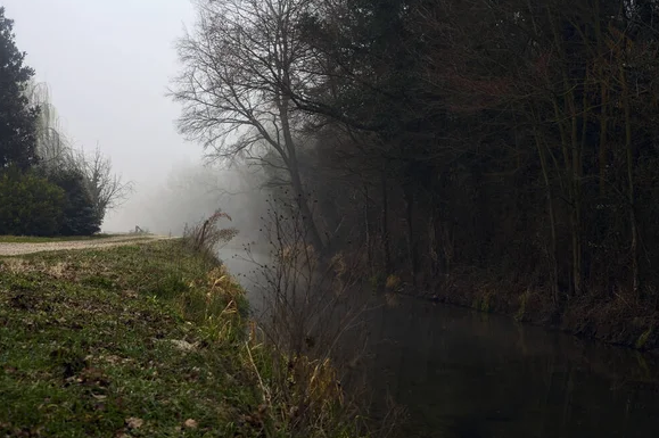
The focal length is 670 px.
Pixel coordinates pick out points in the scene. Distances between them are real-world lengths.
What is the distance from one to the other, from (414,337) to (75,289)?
7.30 meters

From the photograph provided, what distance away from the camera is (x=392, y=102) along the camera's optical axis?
18.7 meters

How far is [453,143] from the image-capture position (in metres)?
18.0

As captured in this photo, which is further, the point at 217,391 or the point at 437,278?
the point at 437,278

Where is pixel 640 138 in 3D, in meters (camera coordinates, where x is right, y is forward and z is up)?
(5.97, 12.93, 1.55)

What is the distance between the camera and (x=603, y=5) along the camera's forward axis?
13311 mm

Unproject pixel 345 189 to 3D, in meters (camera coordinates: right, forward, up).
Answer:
(0.69, 29.16, 1.28)

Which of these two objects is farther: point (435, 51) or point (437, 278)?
point (437, 278)

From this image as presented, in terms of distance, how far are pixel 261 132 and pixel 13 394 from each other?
2702 centimetres

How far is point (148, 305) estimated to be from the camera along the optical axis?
28.1ft

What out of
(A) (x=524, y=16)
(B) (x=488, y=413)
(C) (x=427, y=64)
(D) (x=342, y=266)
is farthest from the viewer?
(D) (x=342, y=266)

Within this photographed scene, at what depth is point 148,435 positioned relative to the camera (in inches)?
167

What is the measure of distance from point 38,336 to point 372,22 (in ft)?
51.2

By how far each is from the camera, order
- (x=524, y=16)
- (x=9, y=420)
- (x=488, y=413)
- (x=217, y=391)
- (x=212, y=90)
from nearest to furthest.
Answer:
(x=9, y=420) < (x=217, y=391) < (x=488, y=413) < (x=524, y=16) < (x=212, y=90)

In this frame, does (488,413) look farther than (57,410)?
Yes

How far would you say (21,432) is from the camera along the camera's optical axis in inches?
152

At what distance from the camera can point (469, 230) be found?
20205 millimetres

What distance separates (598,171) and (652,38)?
3410 mm

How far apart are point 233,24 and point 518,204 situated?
538 inches

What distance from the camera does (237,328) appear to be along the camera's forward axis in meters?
9.26

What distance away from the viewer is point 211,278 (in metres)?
13.0

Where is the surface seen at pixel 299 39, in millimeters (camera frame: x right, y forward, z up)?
(-903, 20499, 5483)

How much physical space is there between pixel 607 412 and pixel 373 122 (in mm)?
12374
